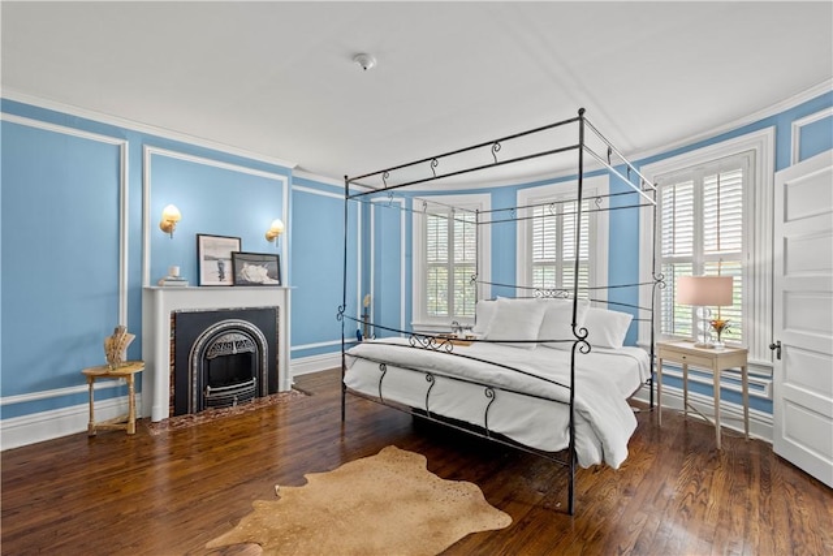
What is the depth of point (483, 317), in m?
4.465
